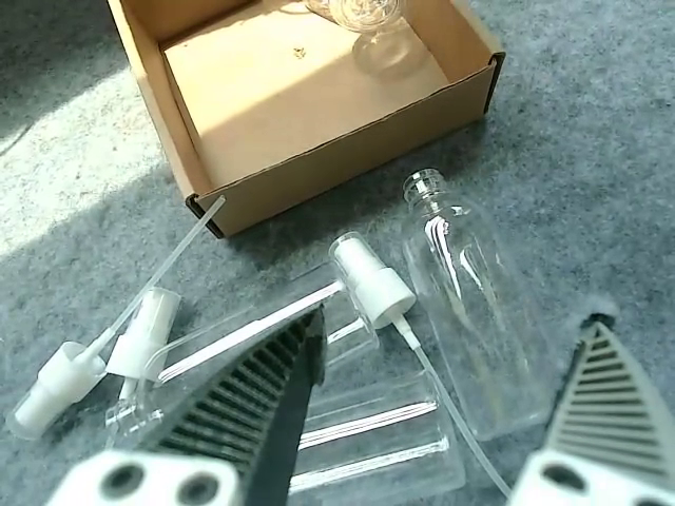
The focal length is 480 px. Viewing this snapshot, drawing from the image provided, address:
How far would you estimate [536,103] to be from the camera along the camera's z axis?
24.2 cm

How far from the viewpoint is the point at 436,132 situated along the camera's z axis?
0.23 metres

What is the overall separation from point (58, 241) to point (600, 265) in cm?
26.7

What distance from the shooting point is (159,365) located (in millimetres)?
212

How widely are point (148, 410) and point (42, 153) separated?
16.9cm

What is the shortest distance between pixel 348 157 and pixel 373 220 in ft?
0.11

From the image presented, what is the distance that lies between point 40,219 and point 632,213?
0.30 m

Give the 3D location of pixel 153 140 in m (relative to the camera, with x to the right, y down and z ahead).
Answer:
(-0.104, -0.063, 0.270)

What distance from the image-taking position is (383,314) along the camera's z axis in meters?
0.20

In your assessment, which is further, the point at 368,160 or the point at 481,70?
the point at 368,160

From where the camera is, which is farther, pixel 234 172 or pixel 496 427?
pixel 234 172

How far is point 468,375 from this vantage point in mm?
199

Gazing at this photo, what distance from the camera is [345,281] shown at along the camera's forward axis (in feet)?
0.73

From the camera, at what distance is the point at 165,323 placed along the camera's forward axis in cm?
21.4

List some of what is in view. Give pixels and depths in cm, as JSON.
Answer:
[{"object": "uncapped bottle", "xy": [476, 316], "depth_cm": 20.7}]

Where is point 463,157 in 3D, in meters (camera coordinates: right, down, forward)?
(0.063, -0.047, 0.237)

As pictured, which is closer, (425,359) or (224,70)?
(425,359)

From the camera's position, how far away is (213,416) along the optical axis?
0.304 ft
